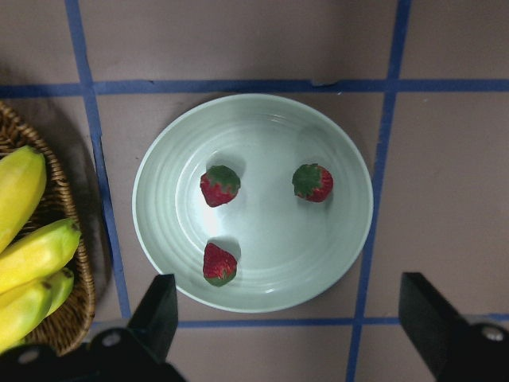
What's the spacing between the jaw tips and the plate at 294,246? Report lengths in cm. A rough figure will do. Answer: 18 cm.
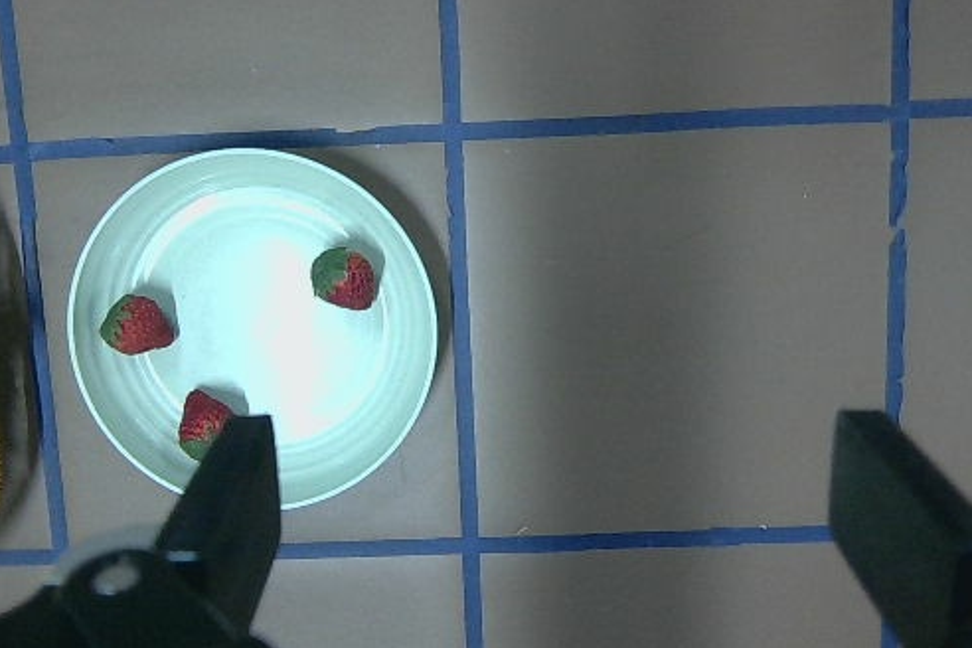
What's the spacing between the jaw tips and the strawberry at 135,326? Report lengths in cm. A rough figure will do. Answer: 39 cm.
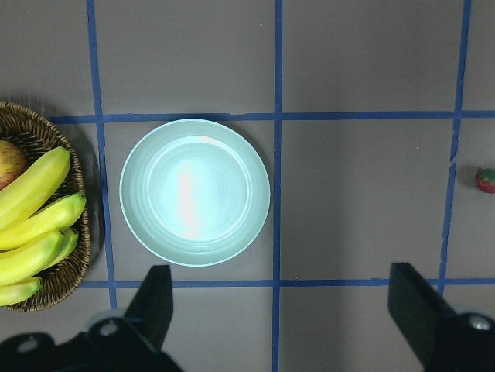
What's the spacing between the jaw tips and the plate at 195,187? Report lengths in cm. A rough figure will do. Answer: 35 cm.
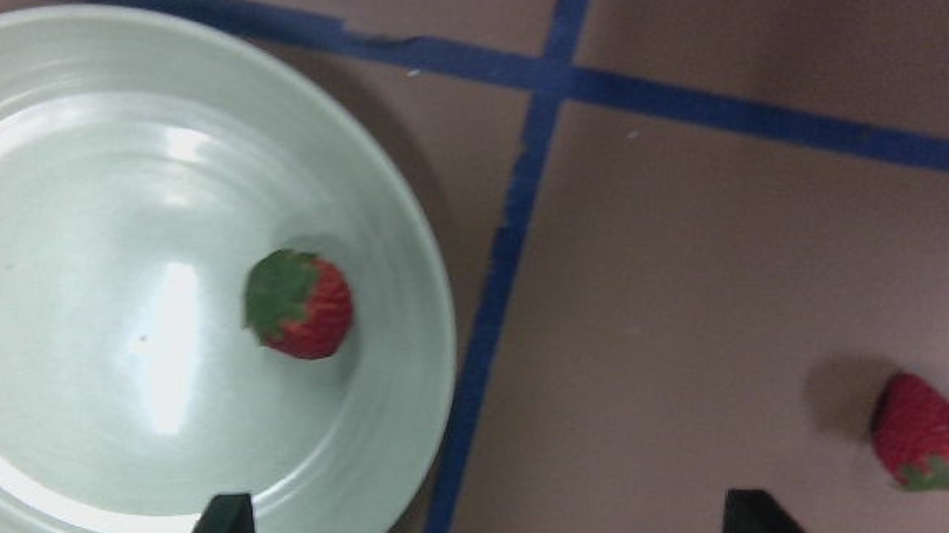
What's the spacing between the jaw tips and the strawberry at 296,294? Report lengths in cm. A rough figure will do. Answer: 9 cm.
